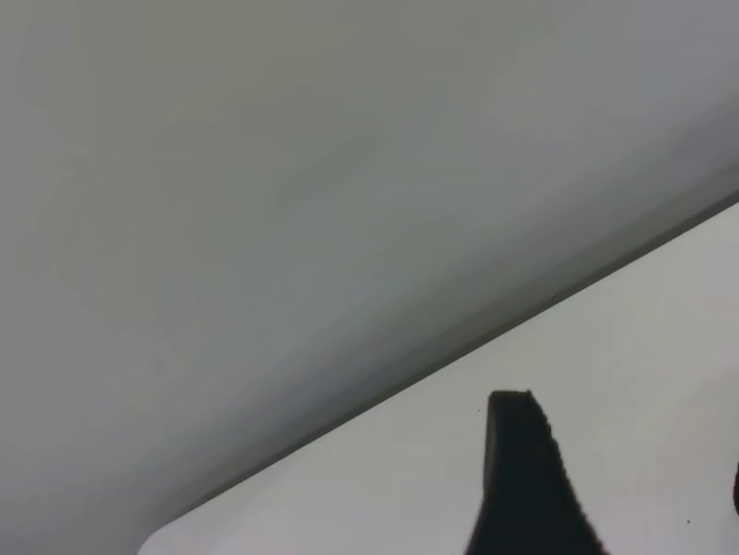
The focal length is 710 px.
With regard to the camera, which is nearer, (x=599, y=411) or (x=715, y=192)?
(x=599, y=411)

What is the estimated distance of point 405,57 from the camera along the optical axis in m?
0.395

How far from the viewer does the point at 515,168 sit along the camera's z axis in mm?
477

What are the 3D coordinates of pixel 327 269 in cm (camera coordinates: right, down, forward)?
(-3.4, -1.1, 48.4)

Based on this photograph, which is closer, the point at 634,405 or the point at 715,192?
the point at 634,405

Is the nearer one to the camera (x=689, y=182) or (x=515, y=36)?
(x=515, y=36)

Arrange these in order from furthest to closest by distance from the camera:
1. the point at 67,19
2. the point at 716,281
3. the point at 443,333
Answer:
the point at 443,333 → the point at 716,281 → the point at 67,19

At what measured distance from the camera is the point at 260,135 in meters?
0.398

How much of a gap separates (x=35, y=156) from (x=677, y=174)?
433mm

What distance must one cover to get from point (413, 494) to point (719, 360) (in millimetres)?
200

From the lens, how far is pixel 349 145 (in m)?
0.422

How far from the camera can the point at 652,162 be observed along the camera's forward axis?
51.3 centimetres

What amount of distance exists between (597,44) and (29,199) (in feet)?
1.107

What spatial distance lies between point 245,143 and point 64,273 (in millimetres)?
132

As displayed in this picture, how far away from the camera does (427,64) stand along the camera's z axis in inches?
15.85

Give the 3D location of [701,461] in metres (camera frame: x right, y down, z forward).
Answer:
(0.176, 0.096, 0.388)

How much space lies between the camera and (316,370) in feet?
1.841

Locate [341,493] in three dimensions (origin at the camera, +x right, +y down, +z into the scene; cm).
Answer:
(-2.4, 14.0, 47.8)

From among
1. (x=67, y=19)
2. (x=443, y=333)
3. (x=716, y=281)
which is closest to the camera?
(x=67, y=19)

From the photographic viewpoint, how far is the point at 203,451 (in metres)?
0.595

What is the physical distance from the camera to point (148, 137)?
376 mm

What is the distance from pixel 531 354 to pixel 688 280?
4.18 inches

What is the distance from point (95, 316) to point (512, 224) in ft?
0.948
